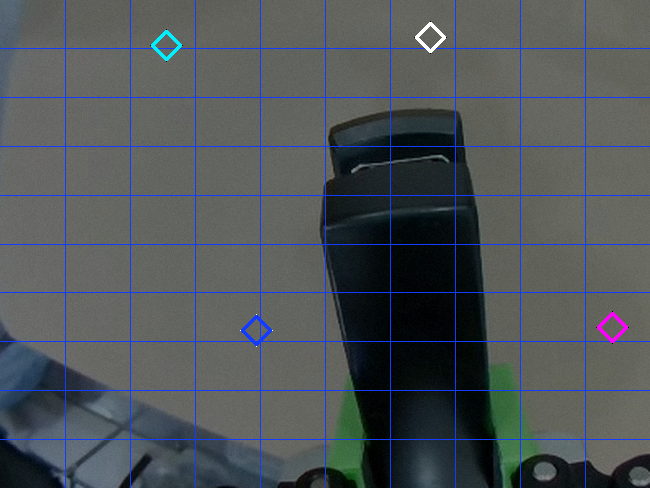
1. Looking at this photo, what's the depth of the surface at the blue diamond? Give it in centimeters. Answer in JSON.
{"answer_cm": 41.3}
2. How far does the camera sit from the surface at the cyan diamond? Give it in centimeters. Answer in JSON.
{"answer_cm": 37.0}
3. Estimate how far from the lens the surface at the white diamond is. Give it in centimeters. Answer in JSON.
{"answer_cm": 33.3}
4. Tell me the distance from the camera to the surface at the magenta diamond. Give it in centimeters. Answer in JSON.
{"answer_cm": 35.5}
